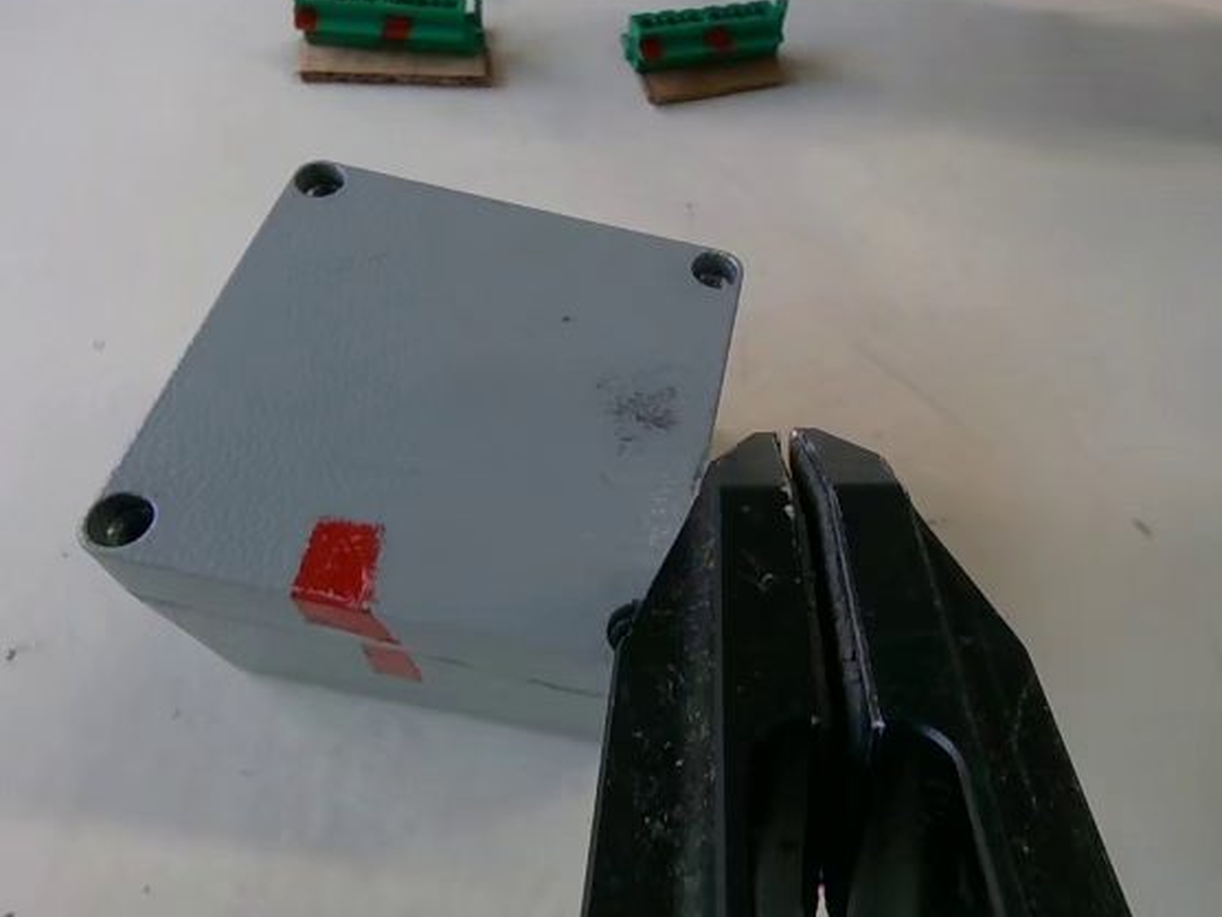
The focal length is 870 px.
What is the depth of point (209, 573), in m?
0.10
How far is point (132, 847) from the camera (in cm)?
13.2
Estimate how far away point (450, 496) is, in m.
0.12
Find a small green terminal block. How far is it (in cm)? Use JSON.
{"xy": [738, 29], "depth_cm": 24.6}
